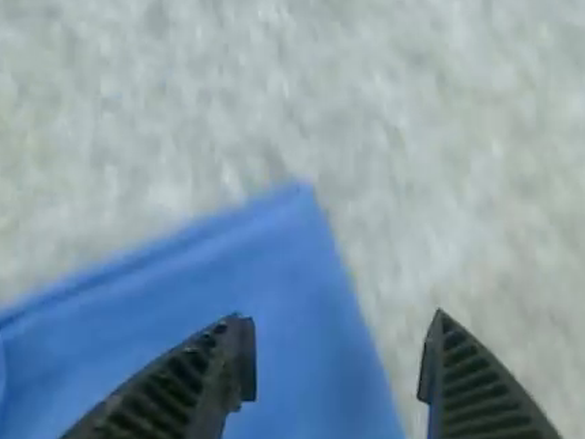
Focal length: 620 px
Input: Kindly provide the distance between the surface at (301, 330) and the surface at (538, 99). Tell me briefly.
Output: About 3.4 in apart.
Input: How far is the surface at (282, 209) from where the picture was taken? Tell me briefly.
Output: Roughly 6.3 in.
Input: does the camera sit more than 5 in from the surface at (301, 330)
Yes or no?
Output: yes
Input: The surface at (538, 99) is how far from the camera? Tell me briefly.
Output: About 6.3 in.
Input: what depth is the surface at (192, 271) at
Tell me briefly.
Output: I'd say 6.3 in.
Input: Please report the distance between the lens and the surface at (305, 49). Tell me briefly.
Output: Roughly 5.8 in from the viewpoint.
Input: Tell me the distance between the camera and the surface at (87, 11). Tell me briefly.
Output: The depth is 5.5 in.
